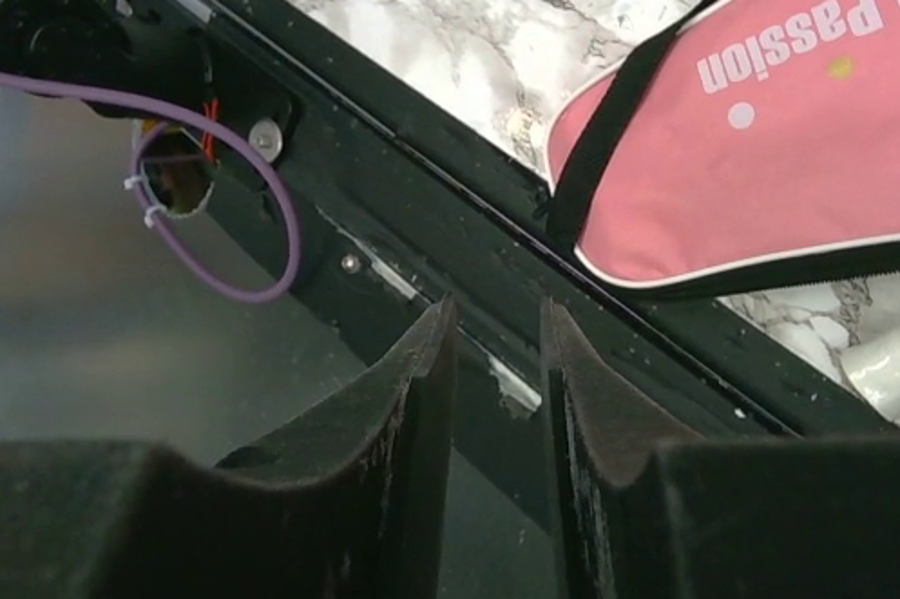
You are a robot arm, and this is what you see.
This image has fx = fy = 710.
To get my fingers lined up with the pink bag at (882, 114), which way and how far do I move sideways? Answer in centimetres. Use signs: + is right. 13
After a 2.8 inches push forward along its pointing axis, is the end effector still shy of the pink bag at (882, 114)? Yes
